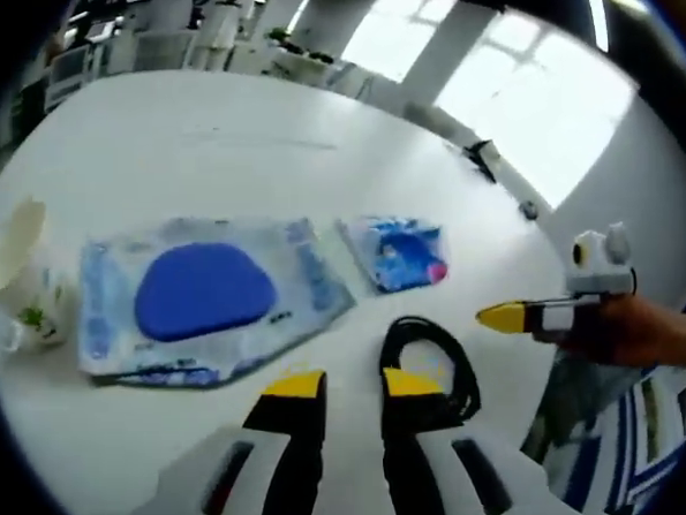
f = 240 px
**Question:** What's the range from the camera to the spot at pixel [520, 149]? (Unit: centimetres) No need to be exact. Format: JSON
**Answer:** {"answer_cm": 171}

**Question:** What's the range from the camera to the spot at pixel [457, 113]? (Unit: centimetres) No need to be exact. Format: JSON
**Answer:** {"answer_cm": 214}

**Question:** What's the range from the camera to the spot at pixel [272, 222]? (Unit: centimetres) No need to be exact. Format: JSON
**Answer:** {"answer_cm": 23}

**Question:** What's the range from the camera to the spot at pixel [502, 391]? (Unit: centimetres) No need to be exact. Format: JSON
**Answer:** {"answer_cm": 22}

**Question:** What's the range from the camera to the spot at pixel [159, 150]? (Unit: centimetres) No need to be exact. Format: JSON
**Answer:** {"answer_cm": 24}

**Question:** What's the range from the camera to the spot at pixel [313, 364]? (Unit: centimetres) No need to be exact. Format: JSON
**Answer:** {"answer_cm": 17}

